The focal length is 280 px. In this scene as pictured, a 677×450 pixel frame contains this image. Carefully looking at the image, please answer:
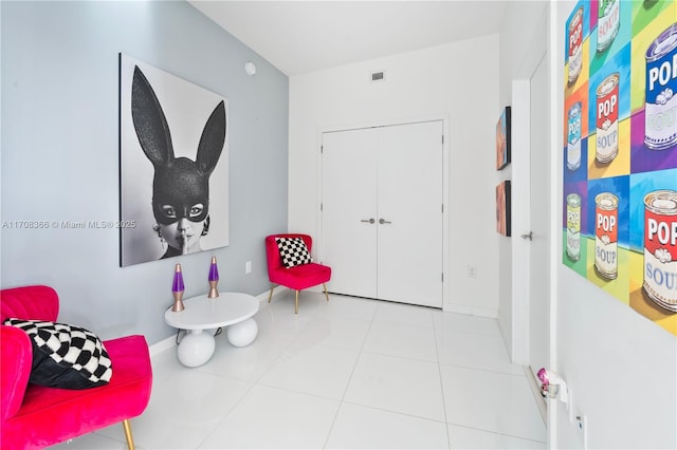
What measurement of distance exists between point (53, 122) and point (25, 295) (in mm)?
936

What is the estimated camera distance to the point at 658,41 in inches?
22.2

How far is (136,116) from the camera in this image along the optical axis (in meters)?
1.93

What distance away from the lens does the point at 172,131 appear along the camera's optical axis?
2.18 metres

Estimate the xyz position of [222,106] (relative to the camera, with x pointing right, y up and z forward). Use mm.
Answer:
(-1107, 1137, 2646)

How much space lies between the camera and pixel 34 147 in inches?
57.6

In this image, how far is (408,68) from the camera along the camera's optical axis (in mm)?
3107

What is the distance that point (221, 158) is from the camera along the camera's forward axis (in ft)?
8.66

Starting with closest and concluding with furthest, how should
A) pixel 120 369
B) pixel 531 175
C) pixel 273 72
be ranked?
pixel 120 369, pixel 531 175, pixel 273 72

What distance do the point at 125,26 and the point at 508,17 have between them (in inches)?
115

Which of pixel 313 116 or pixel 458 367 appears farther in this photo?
pixel 313 116

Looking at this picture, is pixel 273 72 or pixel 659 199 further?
pixel 273 72

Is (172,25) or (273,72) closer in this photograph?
(172,25)

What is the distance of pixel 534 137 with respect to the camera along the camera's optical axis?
1.73 m

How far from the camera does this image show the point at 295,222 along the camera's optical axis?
146 inches

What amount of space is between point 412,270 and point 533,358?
1.48 metres

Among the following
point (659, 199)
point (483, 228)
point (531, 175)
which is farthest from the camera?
point (483, 228)

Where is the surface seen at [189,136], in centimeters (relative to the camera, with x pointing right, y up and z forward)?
(-125, 74, 232)

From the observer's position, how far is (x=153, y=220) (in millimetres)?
2070

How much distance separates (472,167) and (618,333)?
240 cm

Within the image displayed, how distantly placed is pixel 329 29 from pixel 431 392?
3.16 metres

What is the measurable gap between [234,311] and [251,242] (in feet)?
3.74

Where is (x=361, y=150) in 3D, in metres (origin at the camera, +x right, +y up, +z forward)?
(0.28, 0.91, 3.37)
